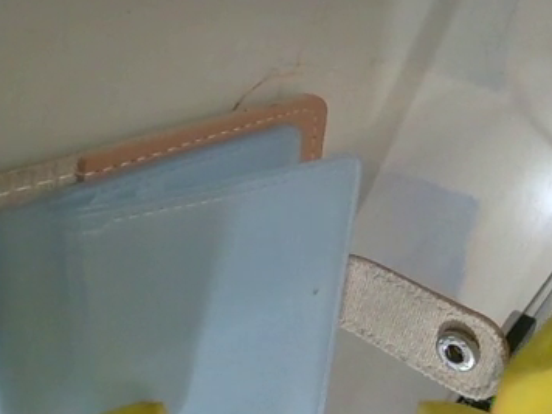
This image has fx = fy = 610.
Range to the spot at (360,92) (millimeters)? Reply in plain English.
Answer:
The camera's distance to the spot at (360,92) comes out to 143 millimetres.
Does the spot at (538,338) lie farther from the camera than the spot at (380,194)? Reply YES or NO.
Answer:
NO
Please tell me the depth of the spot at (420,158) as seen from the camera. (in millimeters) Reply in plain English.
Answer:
The spot at (420,158) has a depth from the camera of 185 millimetres.
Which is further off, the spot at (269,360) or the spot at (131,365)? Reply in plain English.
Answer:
For the spot at (269,360) versus the spot at (131,365), the deeper object is the spot at (269,360).
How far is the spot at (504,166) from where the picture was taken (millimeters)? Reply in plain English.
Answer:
From the viewpoint of this photo, the spot at (504,166) is 263 millimetres away.
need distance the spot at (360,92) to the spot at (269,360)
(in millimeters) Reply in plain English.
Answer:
The Euclidean distance from the spot at (360,92) to the spot at (269,360) measures 65 millimetres.
